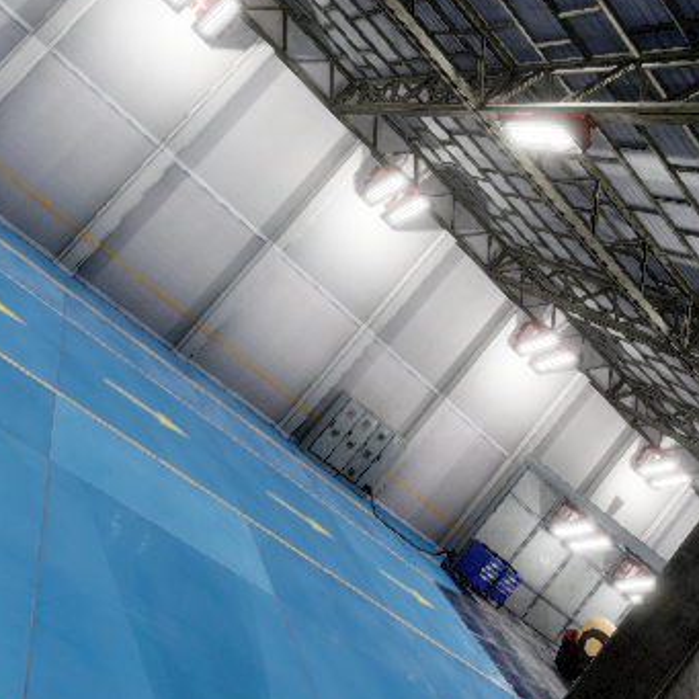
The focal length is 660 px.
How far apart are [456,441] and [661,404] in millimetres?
8003

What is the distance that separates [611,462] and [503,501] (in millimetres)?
6435

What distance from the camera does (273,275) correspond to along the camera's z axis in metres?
18.8

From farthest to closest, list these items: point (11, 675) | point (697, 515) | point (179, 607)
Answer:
point (697, 515), point (179, 607), point (11, 675)

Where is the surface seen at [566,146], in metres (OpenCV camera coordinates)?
(3.12, -2.96, 9.20)

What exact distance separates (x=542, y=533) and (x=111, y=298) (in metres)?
15.9

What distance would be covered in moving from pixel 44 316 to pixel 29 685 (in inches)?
333

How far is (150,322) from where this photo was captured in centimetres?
1797

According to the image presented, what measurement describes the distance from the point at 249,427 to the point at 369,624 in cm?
671

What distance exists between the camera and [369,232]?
63.9 ft

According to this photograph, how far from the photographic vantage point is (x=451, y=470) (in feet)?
77.8

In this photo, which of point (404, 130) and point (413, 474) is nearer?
point (404, 130)

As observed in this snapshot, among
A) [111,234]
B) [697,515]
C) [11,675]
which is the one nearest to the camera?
[11,675]

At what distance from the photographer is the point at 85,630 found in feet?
21.0

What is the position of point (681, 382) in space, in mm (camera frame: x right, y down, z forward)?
(10056, 776, 20915)

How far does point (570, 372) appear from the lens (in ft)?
79.7

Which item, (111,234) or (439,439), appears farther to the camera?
(439,439)

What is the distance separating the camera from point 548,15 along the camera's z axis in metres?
9.30

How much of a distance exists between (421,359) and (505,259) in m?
4.33

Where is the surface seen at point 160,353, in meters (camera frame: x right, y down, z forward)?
(-4.95, -0.02, 17.19)

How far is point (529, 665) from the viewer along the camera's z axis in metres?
19.1

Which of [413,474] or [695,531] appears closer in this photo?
[695,531]

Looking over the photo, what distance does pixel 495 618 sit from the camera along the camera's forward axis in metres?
20.9
